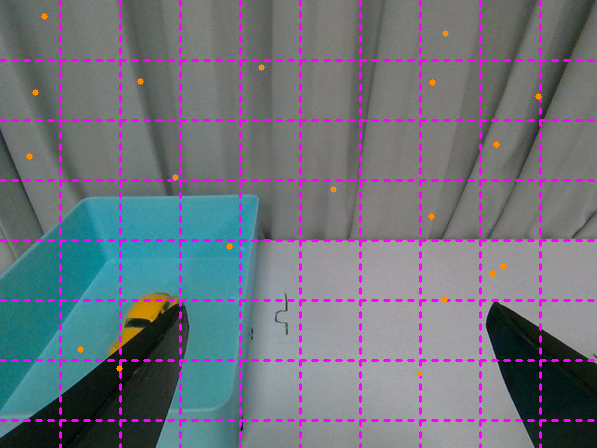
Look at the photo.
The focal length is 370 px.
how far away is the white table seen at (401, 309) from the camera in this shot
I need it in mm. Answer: Approximately 482 mm.
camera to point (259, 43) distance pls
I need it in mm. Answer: Approximately 449 mm.
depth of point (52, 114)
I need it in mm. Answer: Approximately 484 mm.
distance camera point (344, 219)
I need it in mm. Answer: Approximately 595 mm.
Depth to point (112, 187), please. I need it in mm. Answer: Approximately 545 mm.
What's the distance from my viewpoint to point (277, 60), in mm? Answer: Approximately 442 mm.
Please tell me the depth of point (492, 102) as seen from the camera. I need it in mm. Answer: Approximately 487 mm.
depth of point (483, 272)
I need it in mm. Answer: Approximately 552 mm.
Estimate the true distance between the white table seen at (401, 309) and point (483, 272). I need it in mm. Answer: Approximately 163 mm.
